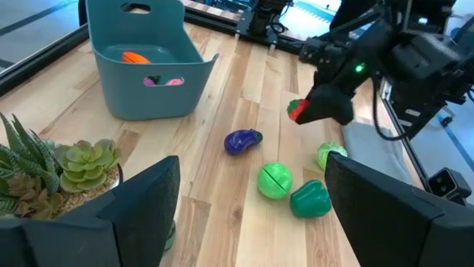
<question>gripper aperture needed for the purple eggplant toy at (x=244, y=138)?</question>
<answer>1.3 in</answer>
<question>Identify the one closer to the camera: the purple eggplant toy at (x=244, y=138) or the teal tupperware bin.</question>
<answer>the purple eggplant toy</answer>
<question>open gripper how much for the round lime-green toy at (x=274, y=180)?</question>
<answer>1.9 in</answer>
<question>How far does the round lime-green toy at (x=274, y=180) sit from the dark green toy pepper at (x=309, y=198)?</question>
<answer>2.1 in</answer>
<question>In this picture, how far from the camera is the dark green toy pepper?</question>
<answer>14.4 in</answer>
